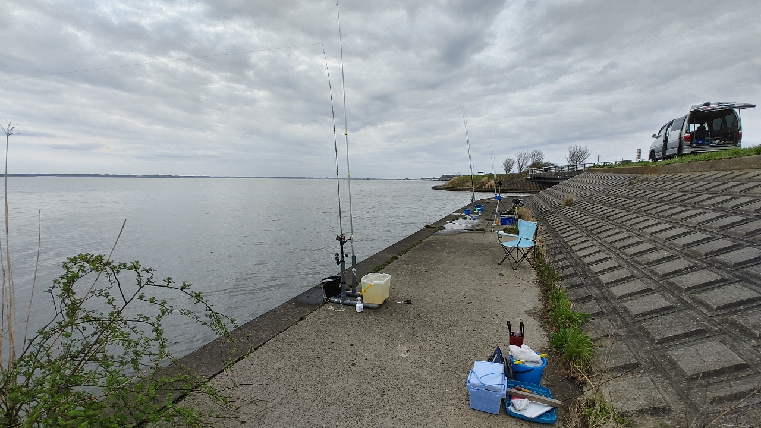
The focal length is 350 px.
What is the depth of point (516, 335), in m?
3.580
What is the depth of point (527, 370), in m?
3.258
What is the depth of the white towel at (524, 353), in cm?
333.8
